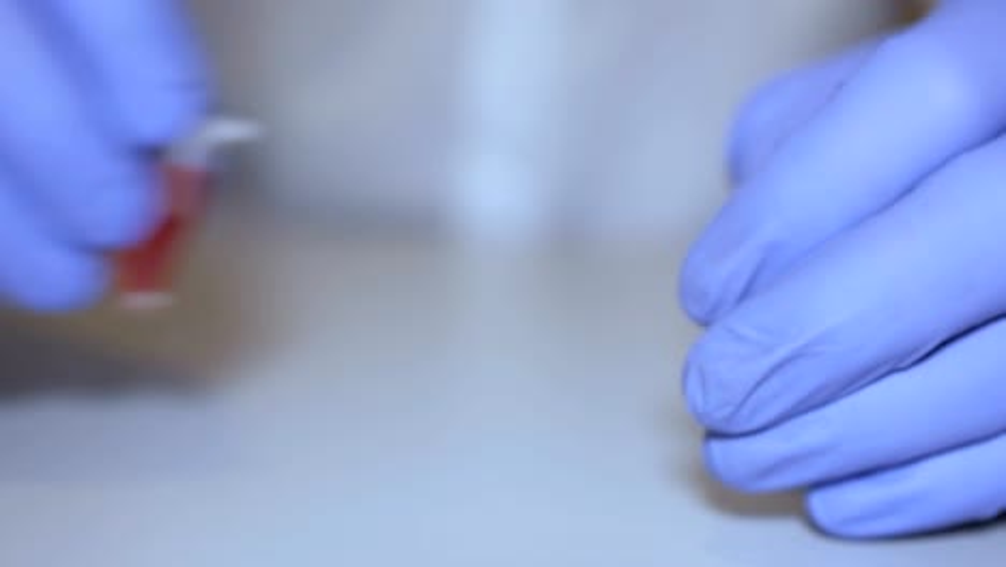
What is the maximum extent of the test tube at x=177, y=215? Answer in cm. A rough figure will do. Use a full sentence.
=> A ruler laid along the test tube at x=177, y=215 would read about 4 centimetres.
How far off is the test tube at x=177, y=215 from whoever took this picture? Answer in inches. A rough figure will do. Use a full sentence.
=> The camera sees the test tube at x=177, y=215 at a depth of 15 inches.
